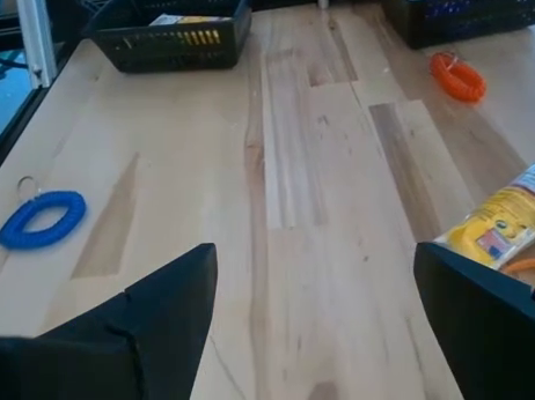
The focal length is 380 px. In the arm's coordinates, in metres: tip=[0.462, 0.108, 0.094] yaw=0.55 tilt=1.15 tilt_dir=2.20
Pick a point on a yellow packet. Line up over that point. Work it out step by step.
Yellow packet: at (530, 207)
Where the gripper would land: (346, 373)
Offset right in the picture: about 0.109 m
Offset up in the picture: about 0.073 m
Picture right, in the arm's axes = (cos(yaw), sin(yaw)) = (cos(0.55), sin(0.55)) = (0.853, 0.523)
Picture up, in the arm's axes = (-sin(yaw), cos(yaw)) = (-0.523, 0.853)
Move = offset right * picture right + offset up * picture up = 0.109 * (0.853, 0.523) + 0.073 * (-0.523, 0.853) = (0.055, 0.119) m
Target = tip + move = (0.462, 0.108) + (0.055, 0.119) = (0.517, 0.227) m
Distance to move = sqrt(0.055^2 + 0.119^2) = 0.131 m
Lined up to begin with (within 0.02 m)? 0.131 >= 0.02, so no
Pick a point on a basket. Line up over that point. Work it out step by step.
Basket: at (145, 47)
Where the gripper would land: (346, 373)
Offset right in the picture: about -0.159 m
Offset up in the picture: about 0.290 m
Picture right, in the arm's axes = (cos(yaw), sin(yaw)) = (cos(0.55), sin(0.55)) = (0.853, 0.523)
Picture up, in the arm's axes = (-sin(yaw), cos(yaw)) = (-0.523, 0.853)
Move = offset right * picture right + offset up * picture up = -0.159 * (0.853, 0.523) + 0.290 * (-0.523, 0.853) = (-0.287, 0.164) m
Target = tip + move = (0.462, 0.108) + (-0.287, 0.164) = (0.175, 0.272) m
Distance to move = sqrt((-0.287)^2 + 0.164^2) = 0.331 m
Lined up to begin with (within 0.02 m)? 0.331 >= 0.02, so no
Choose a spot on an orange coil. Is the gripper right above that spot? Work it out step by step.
Orange coil: at (461, 81)
Where the gripper would land: (346, 373)
Offset right in the picture: about 0.120 m
Offset up in the picture: about 0.220 m
Picture right, in the arm's axes = (cos(yaw), sin(yaw)) = (cos(0.55), sin(0.55)) = (0.853, 0.523)
Picture up, in the arm's axes = (-sin(yaw), cos(yaw)) = (-0.523, 0.853)
Move = offset right * picture right + offset up * picture up = 0.120 * (0.853, 0.523) + 0.220 * (-0.523, 0.853) = (-0.013, 0.250) m
Target = tip + move = (0.462, 0.108) + (-0.013, 0.250) = (0.449, 0.358) m
Distance to move = sqrt((-0.013)^2 + 0.250^2) = 0.250 m
Lined up (within 0.02 m)? 0.250 >= 0.02, so no
